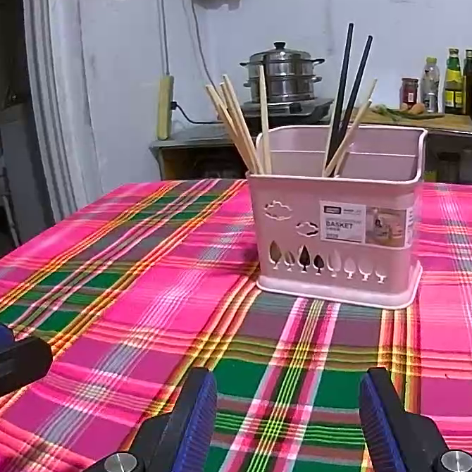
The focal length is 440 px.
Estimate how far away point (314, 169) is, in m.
0.379
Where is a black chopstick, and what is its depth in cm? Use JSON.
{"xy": [336, 127], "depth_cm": 33.9}
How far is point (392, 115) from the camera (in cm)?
120.3
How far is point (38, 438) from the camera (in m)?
0.237
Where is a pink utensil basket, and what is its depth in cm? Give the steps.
Pixel: (336, 239)
Opposite edges: (253, 212), (418, 218)
Size in the image = √((418 - 253)² + (218 - 212)²) = 165 px
Physical size ≈ 13.9 cm
Distance from the camera = focal length · physical size / size in the image = 440 · 13.9 / 165 = 37.1 cm
